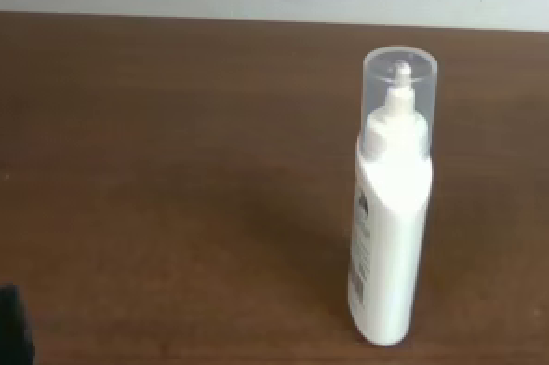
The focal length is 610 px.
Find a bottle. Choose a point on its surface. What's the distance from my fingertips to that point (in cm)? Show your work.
Where the fingertips would meet: pixel (321, 314), depth ≈ 9.5 cm
Bottle: pixel (393, 164), depth ≈ 24.5 cm
Ahead = object depth - fingertip depth = 24.5 - 9.5 = 15.0 cm
Right of the fingertips ≈ 2.7 cm
Down from the fingertips ≈ -0.8 cm
Straight-line distance = sqrt(ahead^2 + right^2 + down^2) = sqrt(15.0^2 + 2.7^2 + (-0.8)^2) = 15.3 cm
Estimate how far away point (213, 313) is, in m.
0.30
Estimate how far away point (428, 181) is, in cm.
24.9
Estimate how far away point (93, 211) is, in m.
0.37
